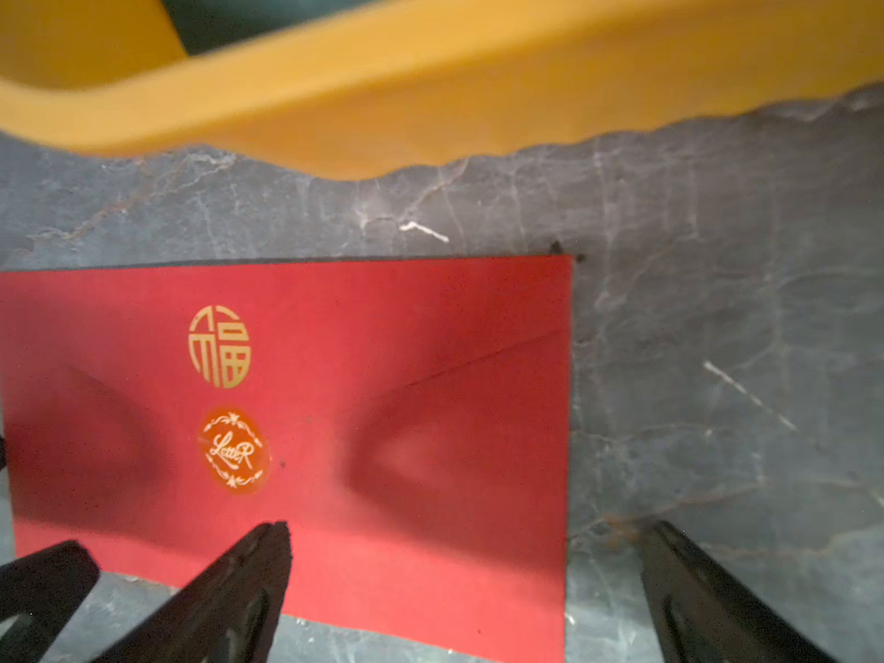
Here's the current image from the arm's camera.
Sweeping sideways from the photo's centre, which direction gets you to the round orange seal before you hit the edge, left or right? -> left
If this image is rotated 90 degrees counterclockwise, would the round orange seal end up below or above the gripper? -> below
